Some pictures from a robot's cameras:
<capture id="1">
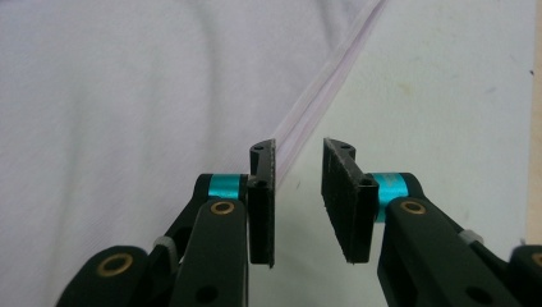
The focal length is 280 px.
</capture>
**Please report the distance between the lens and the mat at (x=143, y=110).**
Around 16.8 centimetres

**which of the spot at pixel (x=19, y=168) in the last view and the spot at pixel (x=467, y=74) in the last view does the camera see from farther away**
The spot at pixel (x=467, y=74) in the last view

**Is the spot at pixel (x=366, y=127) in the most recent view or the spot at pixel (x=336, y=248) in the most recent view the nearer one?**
The spot at pixel (x=336, y=248) in the most recent view

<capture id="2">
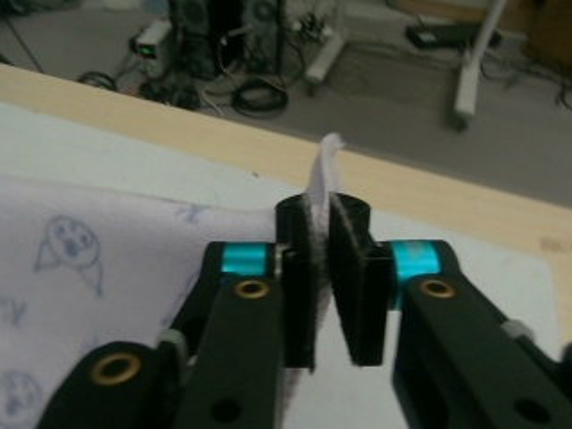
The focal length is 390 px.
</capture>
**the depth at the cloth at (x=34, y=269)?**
Around 16.3 centimetres

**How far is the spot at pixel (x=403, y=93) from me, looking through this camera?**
Around 160.0 centimetres

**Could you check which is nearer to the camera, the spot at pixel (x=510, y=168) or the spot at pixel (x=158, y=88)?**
The spot at pixel (x=510, y=168)

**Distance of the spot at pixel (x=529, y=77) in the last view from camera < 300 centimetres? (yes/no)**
Yes

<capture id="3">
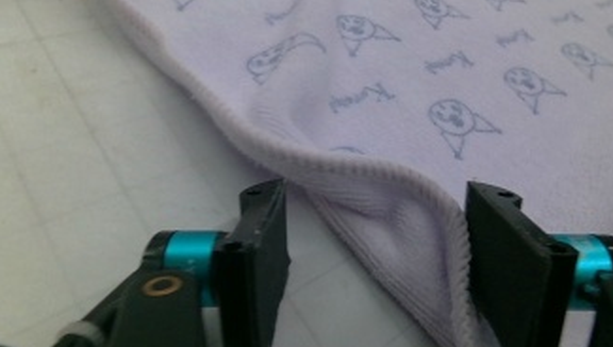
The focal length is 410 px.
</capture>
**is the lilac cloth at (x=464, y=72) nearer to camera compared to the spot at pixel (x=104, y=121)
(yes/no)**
No

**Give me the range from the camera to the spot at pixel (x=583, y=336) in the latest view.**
Around 8.7 centimetres

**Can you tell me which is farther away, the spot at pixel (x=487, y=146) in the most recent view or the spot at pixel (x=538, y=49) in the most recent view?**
The spot at pixel (x=538, y=49) in the most recent view

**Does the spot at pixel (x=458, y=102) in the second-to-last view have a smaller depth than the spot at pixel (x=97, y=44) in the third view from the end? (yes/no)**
No

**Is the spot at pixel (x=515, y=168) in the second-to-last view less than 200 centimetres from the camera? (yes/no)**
Yes

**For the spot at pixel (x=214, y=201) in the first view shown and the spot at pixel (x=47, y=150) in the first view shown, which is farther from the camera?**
The spot at pixel (x=47, y=150) in the first view shown

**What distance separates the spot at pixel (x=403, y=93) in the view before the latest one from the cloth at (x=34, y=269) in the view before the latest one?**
Around 163.6 centimetres

